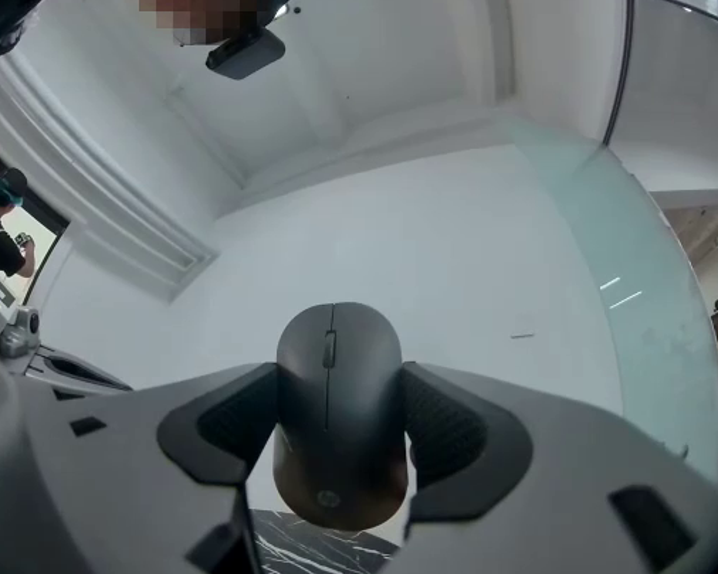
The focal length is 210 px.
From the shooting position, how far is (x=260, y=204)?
59.92 inches

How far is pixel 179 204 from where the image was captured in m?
1.38

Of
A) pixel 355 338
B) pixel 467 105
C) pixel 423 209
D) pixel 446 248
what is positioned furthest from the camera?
pixel 467 105

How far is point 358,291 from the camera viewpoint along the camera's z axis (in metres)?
0.93

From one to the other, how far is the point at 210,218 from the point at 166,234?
604 mm

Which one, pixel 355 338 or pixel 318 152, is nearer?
pixel 355 338

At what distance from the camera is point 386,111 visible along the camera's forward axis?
1609 millimetres

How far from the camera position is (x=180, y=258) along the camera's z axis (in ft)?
4.82

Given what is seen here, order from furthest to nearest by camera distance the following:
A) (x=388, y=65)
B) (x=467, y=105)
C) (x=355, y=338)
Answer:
(x=467, y=105)
(x=388, y=65)
(x=355, y=338)

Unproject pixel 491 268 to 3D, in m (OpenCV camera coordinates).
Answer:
(0.518, -0.062, 0.777)

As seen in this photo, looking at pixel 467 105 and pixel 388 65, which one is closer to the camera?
pixel 388 65

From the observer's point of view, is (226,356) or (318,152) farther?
(318,152)

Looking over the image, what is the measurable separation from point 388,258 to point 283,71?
171.5 centimetres

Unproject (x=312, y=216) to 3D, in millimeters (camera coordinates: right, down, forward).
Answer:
(-279, -434, 1241)

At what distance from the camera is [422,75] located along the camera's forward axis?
4.286 feet

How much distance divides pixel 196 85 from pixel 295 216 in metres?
1.67

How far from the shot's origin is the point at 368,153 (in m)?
1.61

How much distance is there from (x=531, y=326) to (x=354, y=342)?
82.9 cm

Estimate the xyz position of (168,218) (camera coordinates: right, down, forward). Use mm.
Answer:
(-1225, -415, 1023)

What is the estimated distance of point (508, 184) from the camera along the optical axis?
0.88 m

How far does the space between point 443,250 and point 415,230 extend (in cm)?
16.9

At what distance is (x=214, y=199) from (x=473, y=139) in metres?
2.37

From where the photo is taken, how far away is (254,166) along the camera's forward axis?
77.20 inches
